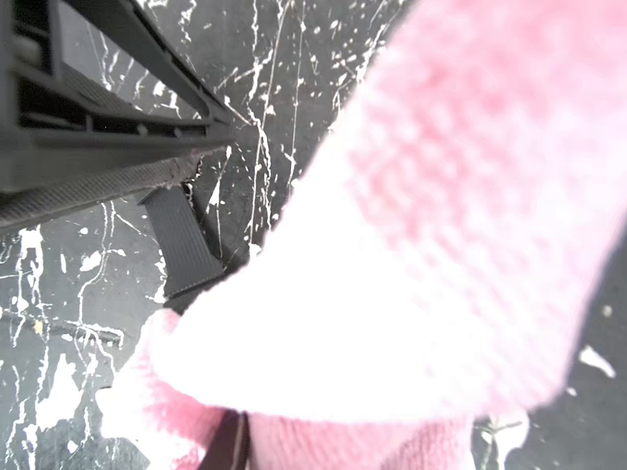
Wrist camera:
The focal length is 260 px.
In this image, the depth of pixel (75, 219) is roughly 0.134 meters.
In this image, the depth of pixel (39, 235) is roughly 0.137 meters.
In this image, the depth of pixel (203, 186) is roughly 0.126 meters.
